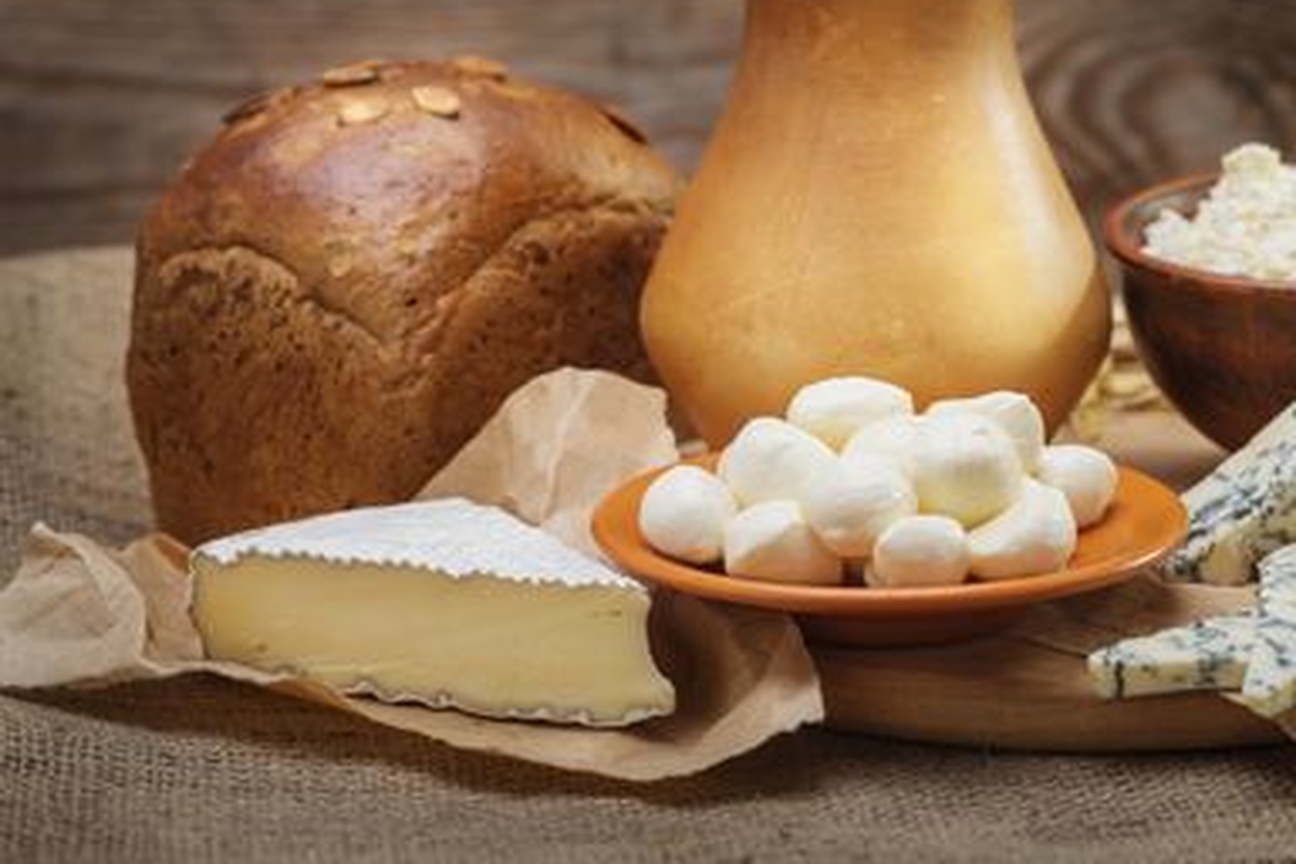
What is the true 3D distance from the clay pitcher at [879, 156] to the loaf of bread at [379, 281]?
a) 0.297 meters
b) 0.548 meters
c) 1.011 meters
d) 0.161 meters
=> d) 0.161 meters
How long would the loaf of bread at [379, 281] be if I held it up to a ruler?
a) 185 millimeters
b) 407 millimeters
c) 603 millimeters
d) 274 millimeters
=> a) 185 millimeters
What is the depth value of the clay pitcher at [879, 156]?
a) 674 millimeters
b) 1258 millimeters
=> b) 1258 millimeters
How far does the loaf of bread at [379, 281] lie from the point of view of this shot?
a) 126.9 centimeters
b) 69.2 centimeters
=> a) 126.9 centimeters
